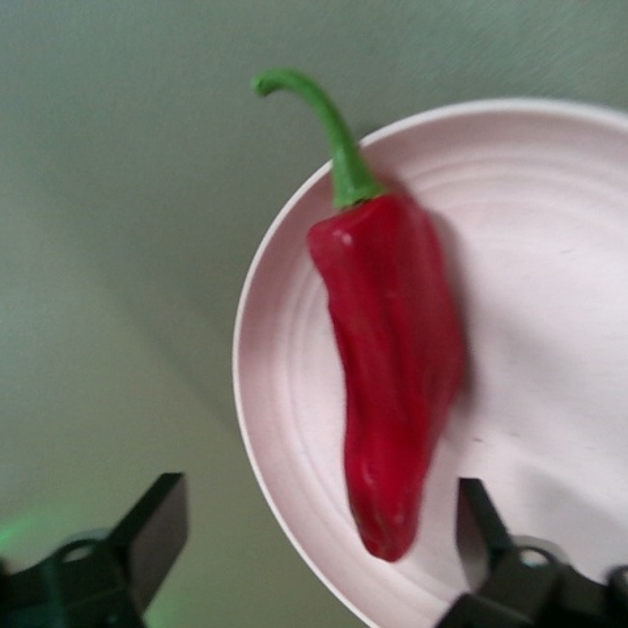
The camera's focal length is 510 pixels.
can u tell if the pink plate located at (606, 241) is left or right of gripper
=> right
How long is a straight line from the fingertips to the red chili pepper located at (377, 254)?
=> 8.5cm
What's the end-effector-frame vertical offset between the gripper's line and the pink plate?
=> 8.6cm up
